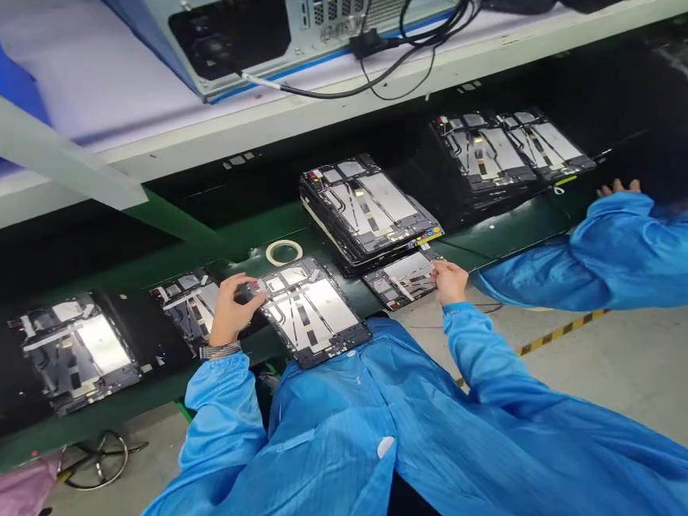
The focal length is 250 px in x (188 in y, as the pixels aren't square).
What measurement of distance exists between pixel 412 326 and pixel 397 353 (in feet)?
3.384

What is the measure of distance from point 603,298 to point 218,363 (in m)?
1.024

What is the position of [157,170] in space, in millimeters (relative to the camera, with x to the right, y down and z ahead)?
(-242, -151, 322)

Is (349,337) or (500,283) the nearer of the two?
(349,337)

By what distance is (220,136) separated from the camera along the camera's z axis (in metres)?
0.320

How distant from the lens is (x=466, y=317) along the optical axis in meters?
0.452

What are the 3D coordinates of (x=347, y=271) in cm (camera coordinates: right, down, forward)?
(0.9, 4.9, 66.0)

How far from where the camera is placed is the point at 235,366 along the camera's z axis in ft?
1.273

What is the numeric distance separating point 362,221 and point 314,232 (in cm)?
28.9

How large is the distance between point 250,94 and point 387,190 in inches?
10.96

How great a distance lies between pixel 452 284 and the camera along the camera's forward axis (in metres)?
0.508

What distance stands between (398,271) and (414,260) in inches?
2.66

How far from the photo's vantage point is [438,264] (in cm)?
55.7

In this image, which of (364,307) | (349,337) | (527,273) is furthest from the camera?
(527,273)

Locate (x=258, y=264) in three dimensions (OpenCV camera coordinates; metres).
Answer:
(-0.244, 0.026, 0.702)

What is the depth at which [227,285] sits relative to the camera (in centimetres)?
45.2

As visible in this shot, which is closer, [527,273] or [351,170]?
[351,170]

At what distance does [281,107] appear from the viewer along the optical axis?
325 mm

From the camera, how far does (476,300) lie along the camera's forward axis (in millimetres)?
1422

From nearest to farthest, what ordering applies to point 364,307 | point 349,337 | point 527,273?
point 349,337 → point 364,307 → point 527,273

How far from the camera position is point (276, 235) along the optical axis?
73.4 cm

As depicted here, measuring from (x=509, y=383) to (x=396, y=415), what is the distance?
257mm
